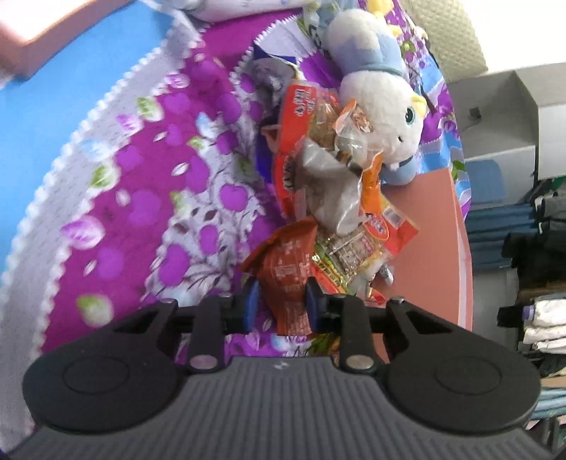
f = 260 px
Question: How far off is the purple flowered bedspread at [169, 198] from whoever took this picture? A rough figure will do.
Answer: 15 cm

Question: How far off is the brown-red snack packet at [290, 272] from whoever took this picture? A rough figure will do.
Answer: 15 cm

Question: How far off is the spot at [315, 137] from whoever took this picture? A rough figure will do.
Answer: 21 cm

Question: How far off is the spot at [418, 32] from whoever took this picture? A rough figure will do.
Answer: 100 cm

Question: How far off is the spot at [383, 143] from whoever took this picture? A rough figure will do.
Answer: 29 cm

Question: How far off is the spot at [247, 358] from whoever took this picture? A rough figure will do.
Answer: 6 cm

